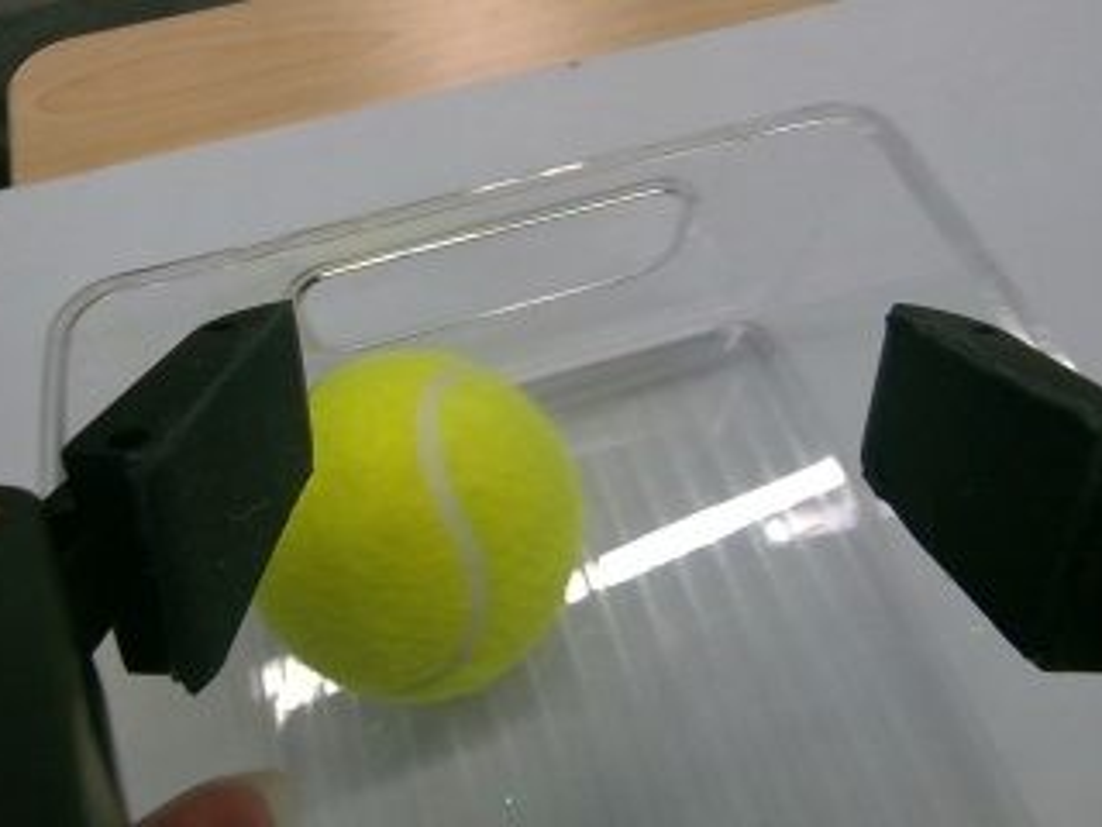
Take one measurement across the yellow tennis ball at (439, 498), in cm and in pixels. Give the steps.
Physical size ≈ 6.5 cm
Edges: (386, 697), (475, 367)
Size in the image = sqrt((475 - 386)^2 + (697 - 367)^2) = 342 px
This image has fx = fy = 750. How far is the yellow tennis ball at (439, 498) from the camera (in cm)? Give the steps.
Distance from the camera = focal length * physical size / size in the image = 750 * 6.5 / 342 = 14.3 cm
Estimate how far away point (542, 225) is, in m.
0.23
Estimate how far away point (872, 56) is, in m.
0.26
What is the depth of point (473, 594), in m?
0.14
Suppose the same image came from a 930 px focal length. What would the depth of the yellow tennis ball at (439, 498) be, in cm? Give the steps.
Distance from the camera = focal length * physical size / size in the image = 930 * 6.5 / 342 = 17.7 cm
